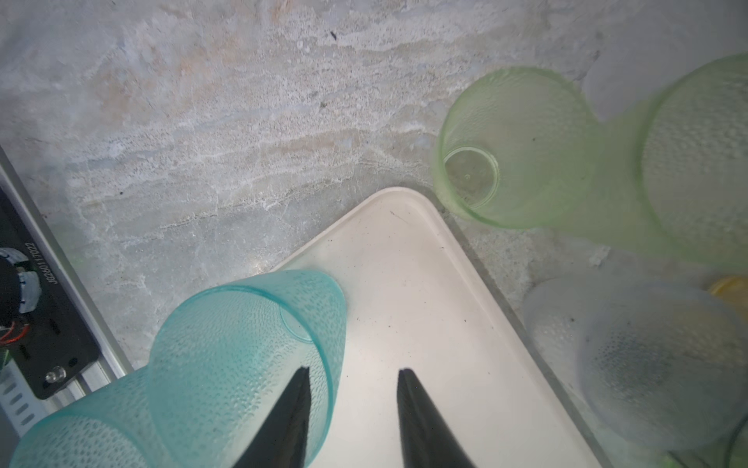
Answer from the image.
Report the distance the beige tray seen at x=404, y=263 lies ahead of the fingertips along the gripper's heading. 114 mm.
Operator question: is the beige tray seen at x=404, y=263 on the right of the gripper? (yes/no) Yes.
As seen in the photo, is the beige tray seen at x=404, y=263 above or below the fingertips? Above.
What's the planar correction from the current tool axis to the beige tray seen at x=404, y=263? Right: 42 mm; down: 26 mm.
